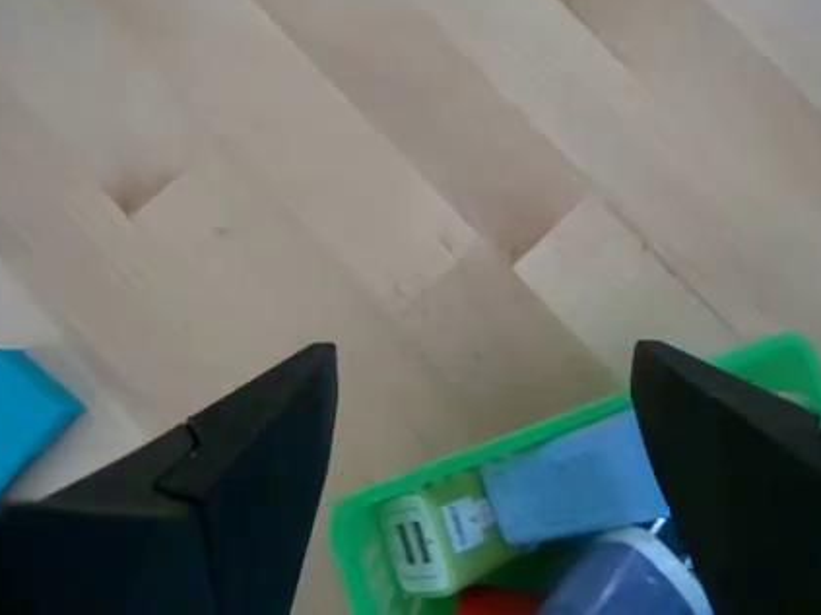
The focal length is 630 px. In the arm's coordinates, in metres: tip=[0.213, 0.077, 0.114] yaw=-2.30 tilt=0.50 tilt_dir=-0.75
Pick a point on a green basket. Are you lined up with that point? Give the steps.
Green basket: at (787, 373)
Going straight down, the gripper lands at: (460, 361)
Error right in the image ≈ 0.098 m
Error up in the image ≈ -0.003 m
Image right, in the arm's axes = (cos(yaw), sin(yaw)) = (cos(-2.30), sin(-2.30)) = (-0.666, -0.746)
Image up, in the arm's axes = (-sin(yaw), cos(yaw)) = (0.746, -0.666)
Move = error right * image right + error up * image up = 0.098 * (-0.666, -0.746) + (-0.003) * (0.746, -0.666) = (-0.068, -0.071) m
Target = tip + move = (0.213, 0.077) + (-0.068, -0.071) = (0.145, 0.006) m
Length of the move = sqrt((-0.068)^2 + (-0.071)^2) = 0.098 m
Lined up (within 0.02 m)? 0.098 >= 0.02, so no
